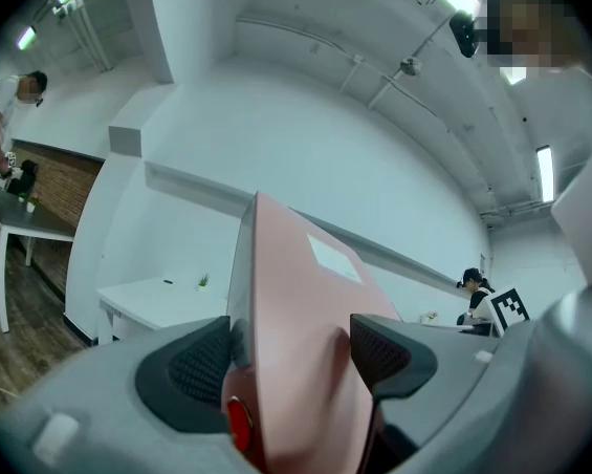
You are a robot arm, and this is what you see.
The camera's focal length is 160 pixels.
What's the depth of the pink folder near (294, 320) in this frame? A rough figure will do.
3 inches

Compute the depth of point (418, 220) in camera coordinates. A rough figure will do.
60 inches

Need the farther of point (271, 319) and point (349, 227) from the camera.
point (349, 227)

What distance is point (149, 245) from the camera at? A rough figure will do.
37 inches

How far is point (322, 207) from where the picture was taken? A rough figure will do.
46 inches

